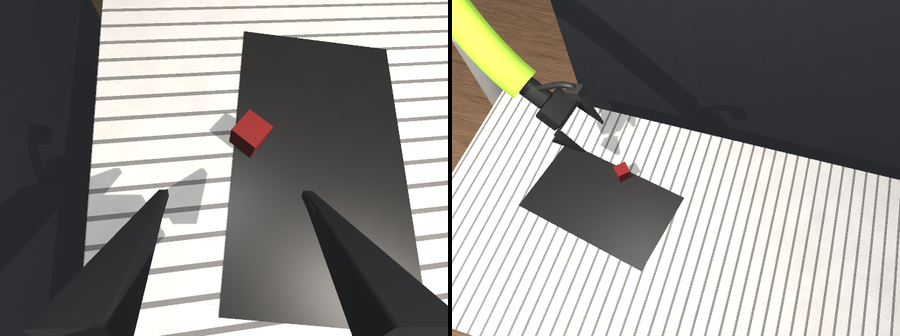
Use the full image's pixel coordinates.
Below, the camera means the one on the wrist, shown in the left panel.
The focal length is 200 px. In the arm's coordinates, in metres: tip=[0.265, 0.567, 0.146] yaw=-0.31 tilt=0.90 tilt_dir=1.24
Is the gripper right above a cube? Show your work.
Cube: pixel (250, 133)
Spot straight below the gripper: (226, 206)
Offset right in the picture ≈ 0.022 m
Offset up in the picture ≈ 0.070 m
Picture right, in the arm's axes = (cos(yaw), sin(yaw)) = (cos(-0.31), sin(-0.31)) = (0.952, -0.305)
Picture up, in the arm's axes = (-sin(yaw), cos(yaw)) = (0.305, 0.952)
Move = offset right × picture right + offset up × picture up = 0.022 × (0.952, -0.305) + 0.070 × (0.305, 0.952) = (0.042, 0.060) m
Target = tip + move = (0.265, 0.567) + (0.042, 0.060) = (0.307, 0.627) m
Length of the move = √(0.042² + 0.060²) = 0.073 m
Lined up (within 0.02 m)? 0.073 ≥ 0.02, so no
